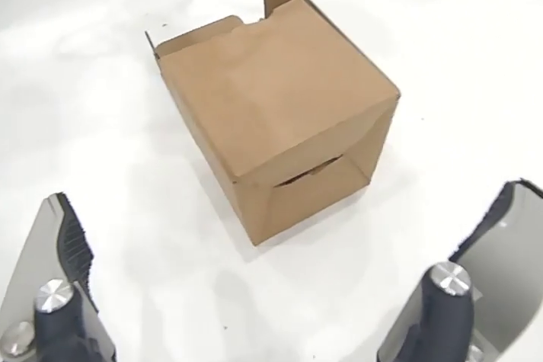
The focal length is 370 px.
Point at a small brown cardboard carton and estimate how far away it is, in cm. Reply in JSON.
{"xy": [288, 113], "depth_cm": 15.9}
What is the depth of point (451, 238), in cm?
20.3
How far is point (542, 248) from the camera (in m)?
0.08
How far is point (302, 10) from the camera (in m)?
0.19
